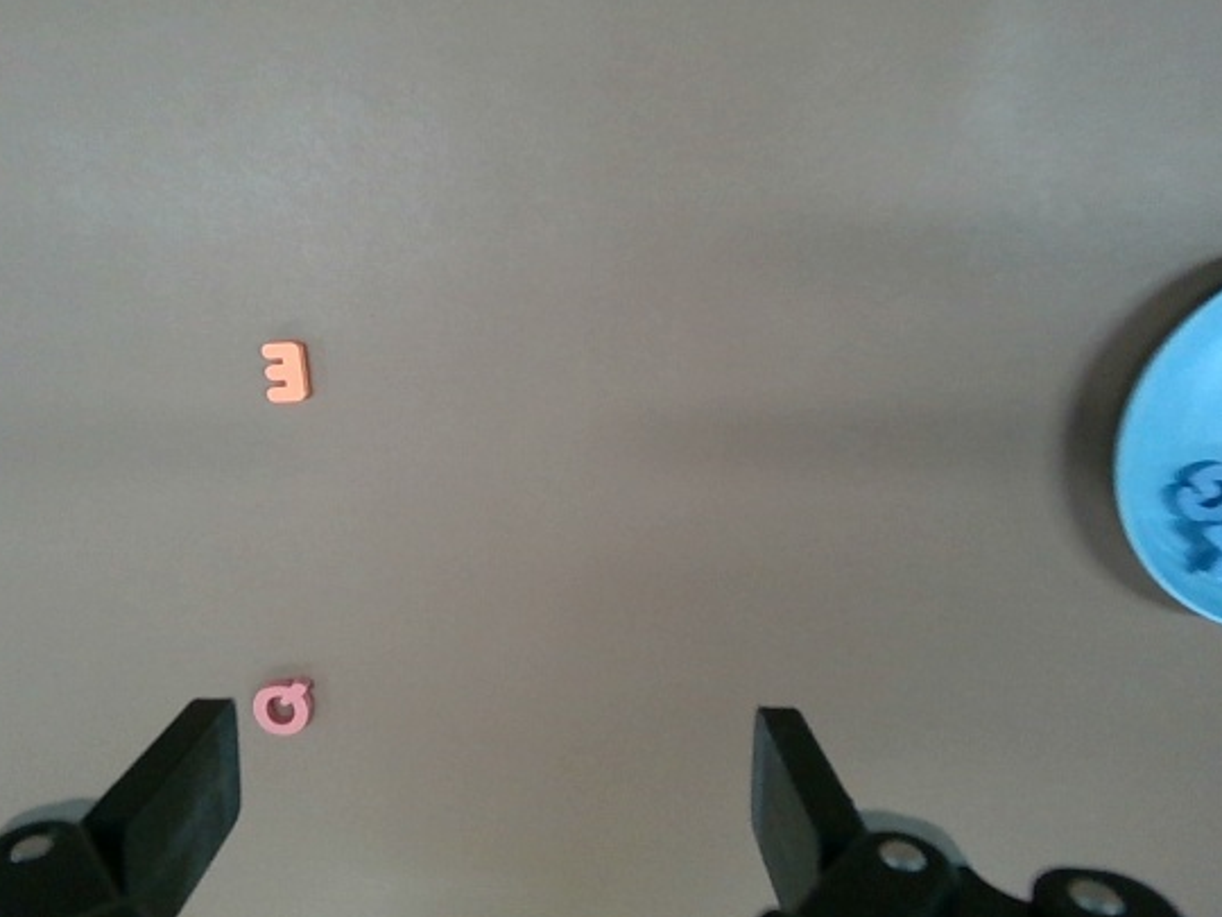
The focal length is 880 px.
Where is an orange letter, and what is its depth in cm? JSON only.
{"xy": [290, 363], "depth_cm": 46.2}
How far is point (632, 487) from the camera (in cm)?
47.4
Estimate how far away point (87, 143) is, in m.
0.45
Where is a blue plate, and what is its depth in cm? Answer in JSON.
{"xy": [1191, 458], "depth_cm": 44.9}
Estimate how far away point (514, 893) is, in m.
0.54
